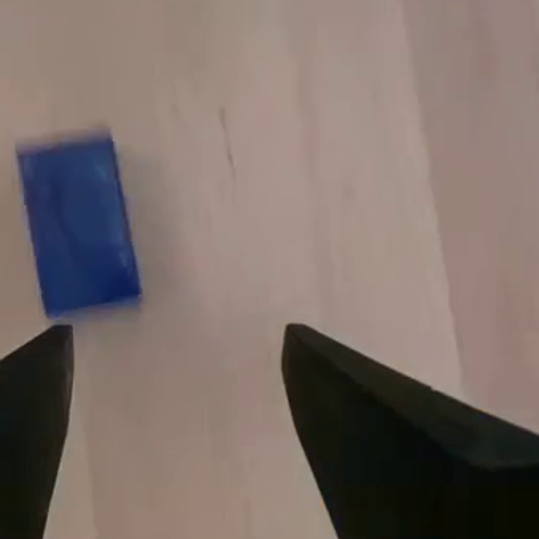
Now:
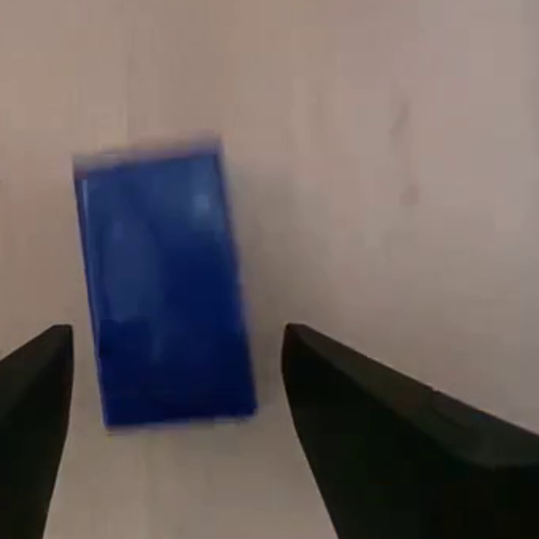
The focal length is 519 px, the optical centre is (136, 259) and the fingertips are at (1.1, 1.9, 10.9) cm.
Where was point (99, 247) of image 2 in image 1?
[41, 221]
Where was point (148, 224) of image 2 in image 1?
[72, 201]
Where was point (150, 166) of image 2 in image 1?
[69, 150]
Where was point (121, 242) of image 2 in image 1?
[56, 217]
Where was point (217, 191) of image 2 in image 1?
[114, 174]
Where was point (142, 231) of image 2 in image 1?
[68, 206]
